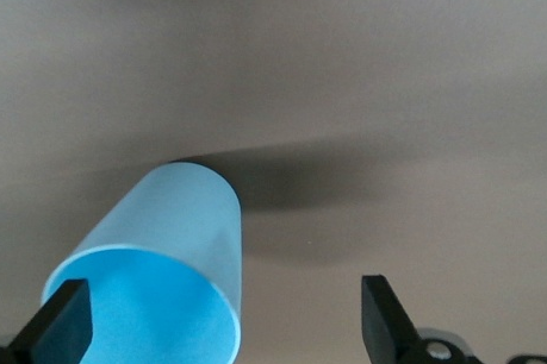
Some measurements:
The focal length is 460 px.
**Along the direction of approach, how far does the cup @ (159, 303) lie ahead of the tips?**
5.8 cm in the pointing direction.

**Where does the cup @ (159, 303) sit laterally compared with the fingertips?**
I'd say 3.7 cm left.

